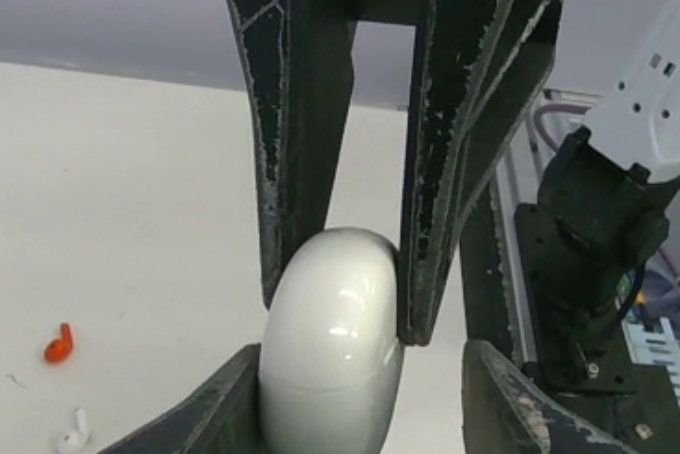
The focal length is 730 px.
From fingertips to the white earbud @ column 71, row 443, what's the distance?

0.353 m

